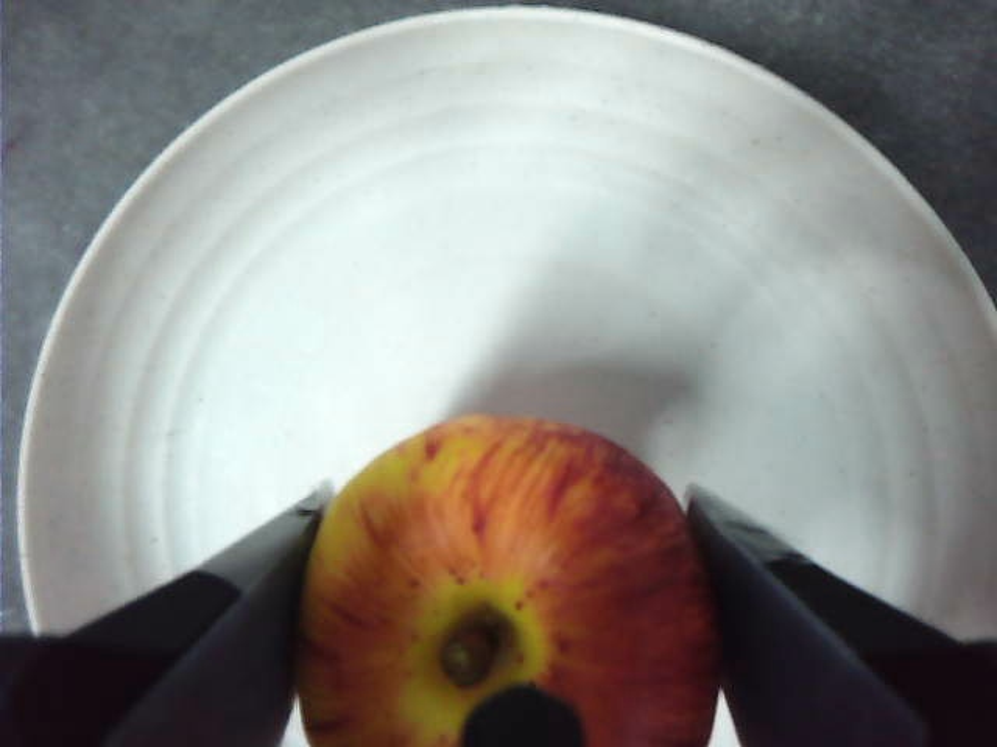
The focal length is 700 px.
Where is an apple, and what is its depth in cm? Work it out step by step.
Pixel: (500, 553)
Endpoints: (304, 581), (706, 581)
Size in pixels = 706 − 304 = 402 px
Actual size ≈ 5.7 cm
Distance from the camera = focal length × actual size / size in pixels = 700 × 5.7 / 402 = 9.9 cm
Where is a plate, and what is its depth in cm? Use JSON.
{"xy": [572, 217], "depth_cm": 14.6}
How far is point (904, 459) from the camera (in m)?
0.137
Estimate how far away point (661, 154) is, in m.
0.135
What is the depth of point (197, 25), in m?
0.166
